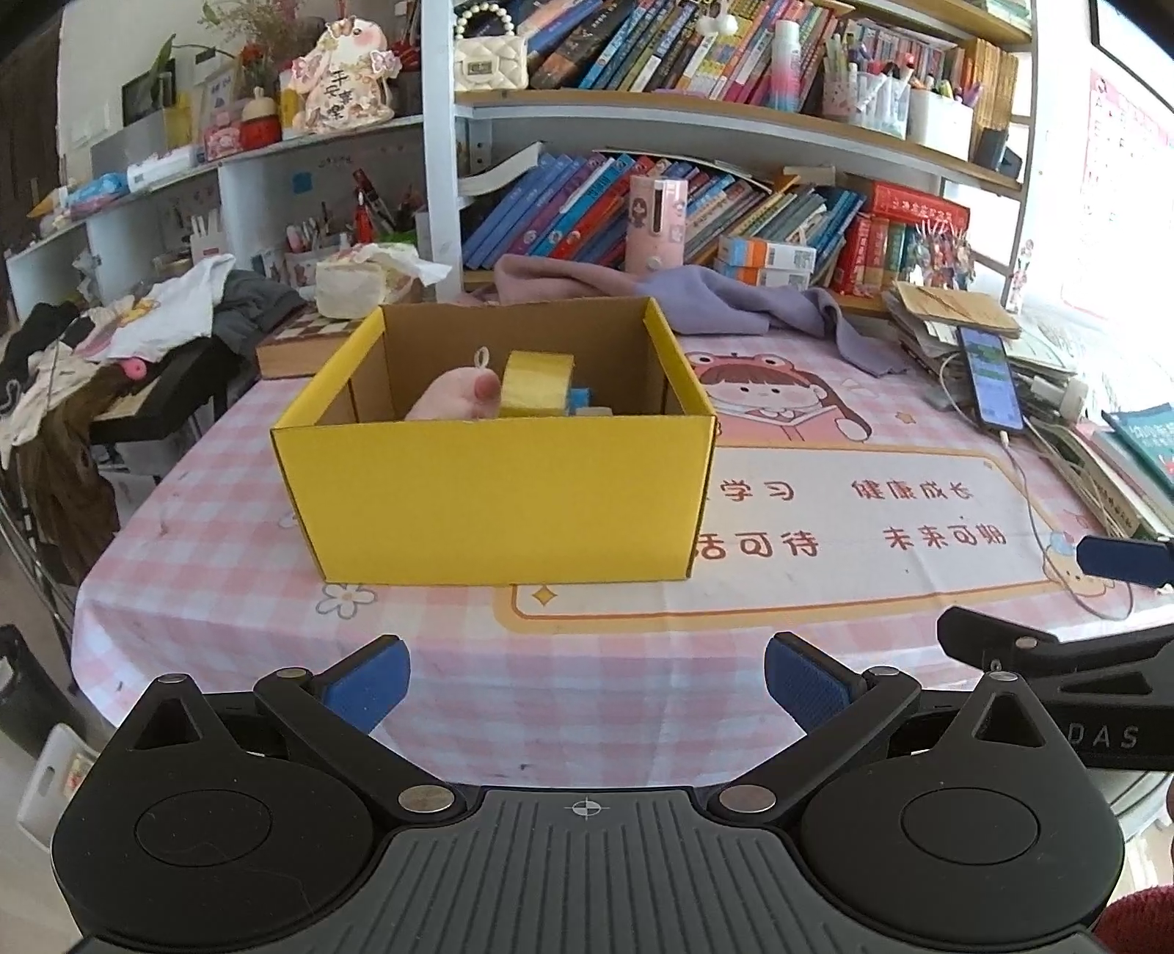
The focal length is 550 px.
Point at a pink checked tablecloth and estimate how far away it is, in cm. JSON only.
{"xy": [219, 557], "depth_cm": 34.2}
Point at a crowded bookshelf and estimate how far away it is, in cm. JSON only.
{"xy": [734, 118], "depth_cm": 62.7}
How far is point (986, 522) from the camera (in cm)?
39.6
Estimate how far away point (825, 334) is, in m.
0.71
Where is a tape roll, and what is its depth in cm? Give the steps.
Position in the image: (535, 382)
Edge pixels: (501, 383), (569, 388)
Apparent size = sqrt((569 - 501)**2 + (388 - 383)**2) = 68 px
Actual size ~ 4.4 cm
Distance from the camera = focal length * actual size / apparent size = 550 * 4.4 / 68 = 35.6 cm
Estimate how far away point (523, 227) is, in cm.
76.3
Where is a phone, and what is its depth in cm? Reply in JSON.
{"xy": [990, 378], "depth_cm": 53.8}
